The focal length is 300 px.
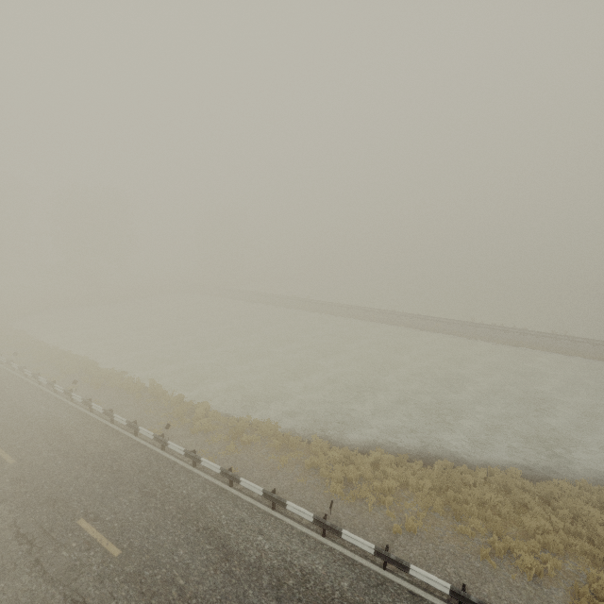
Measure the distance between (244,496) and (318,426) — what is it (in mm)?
6195

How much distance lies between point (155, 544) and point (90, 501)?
132 inches

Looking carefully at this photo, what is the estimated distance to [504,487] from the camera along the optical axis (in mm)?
12484

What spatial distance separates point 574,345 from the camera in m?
29.5

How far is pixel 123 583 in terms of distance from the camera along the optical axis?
27.2 feet

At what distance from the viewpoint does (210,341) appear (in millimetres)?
30641

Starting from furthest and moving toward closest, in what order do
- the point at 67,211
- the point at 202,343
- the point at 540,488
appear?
the point at 67,211
the point at 202,343
the point at 540,488

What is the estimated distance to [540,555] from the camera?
9.62 metres

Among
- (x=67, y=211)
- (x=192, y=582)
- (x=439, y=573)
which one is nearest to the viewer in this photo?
(x=192, y=582)

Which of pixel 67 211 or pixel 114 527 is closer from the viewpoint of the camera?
pixel 114 527

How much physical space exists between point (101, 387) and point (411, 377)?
2193 cm

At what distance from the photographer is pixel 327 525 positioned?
9.44 m

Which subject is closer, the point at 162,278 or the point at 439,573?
the point at 439,573

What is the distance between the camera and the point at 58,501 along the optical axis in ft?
35.3

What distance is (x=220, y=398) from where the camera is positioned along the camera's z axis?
63.9ft

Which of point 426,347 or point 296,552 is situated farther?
point 426,347

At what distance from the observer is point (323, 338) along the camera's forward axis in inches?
1304

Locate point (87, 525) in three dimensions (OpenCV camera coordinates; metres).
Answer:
(-7.05, 7.33, 9.92)

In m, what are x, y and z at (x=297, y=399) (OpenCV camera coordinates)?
(-0.28, 6.39, 19.75)
